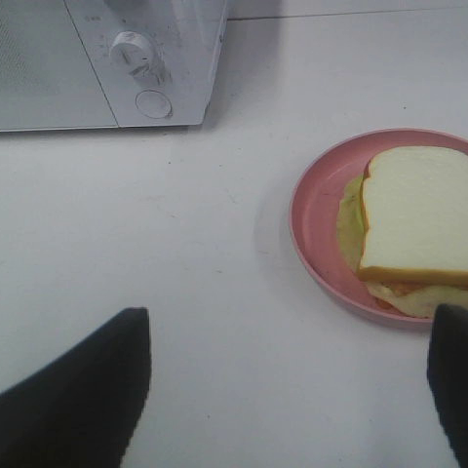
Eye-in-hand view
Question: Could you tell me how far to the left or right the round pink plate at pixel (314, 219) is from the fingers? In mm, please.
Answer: Right: 29 mm.

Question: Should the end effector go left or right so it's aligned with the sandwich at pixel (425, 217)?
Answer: Right.

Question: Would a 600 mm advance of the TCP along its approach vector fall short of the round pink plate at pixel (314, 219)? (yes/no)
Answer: No.

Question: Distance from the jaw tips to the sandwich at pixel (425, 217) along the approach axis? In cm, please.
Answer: Roughly 25.5 cm.

